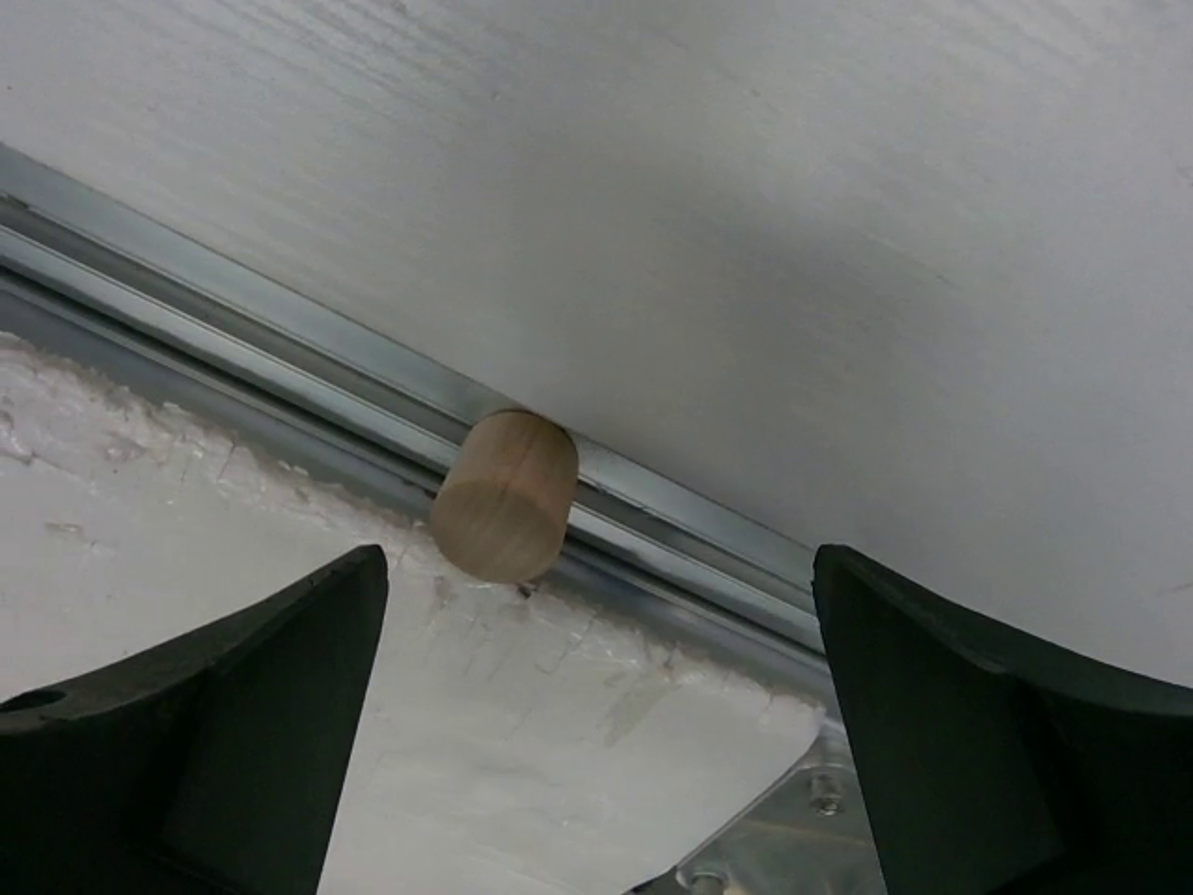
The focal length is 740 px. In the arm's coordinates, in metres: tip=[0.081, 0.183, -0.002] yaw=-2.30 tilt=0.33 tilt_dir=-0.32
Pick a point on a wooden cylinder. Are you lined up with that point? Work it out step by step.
Wooden cylinder: at (498, 513)
Going straight down, the gripper lands at: (614, 504)
Error right in the picture ≈ -0.019 m
Error up in the picture ≈ 0.012 m
Picture right, in the arm's axes = (cos(yaw), sin(yaw)) = (cos(-2.30), sin(-2.30)) = (-0.666, -0.746)
Picture up, in the arm's axes = (-sin(yaw), cos(yaw)) = (0.746, -0.666)
Move = error right * picture right + error up * picture up = -0.019 * (-0.666, -0.746) + 0.012 * (0.746, -0.666) = (0.022, 0.006) m
Goal = tip + move = (0.081, 0.183) + (0.022, 0.006) = (0.103, 0.189) m
Length of the move = sqrt(0.022^2 + 0.006^2) = 0.023 m
Lined up (within 0.02 m)? 0.023 >= 0.02, so no
